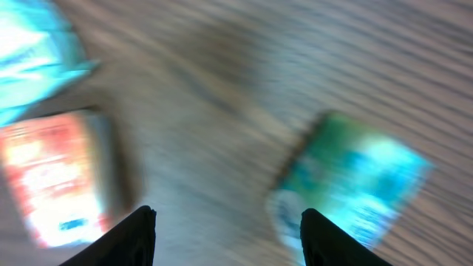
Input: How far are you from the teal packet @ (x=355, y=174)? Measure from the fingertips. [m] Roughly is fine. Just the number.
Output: 0.10
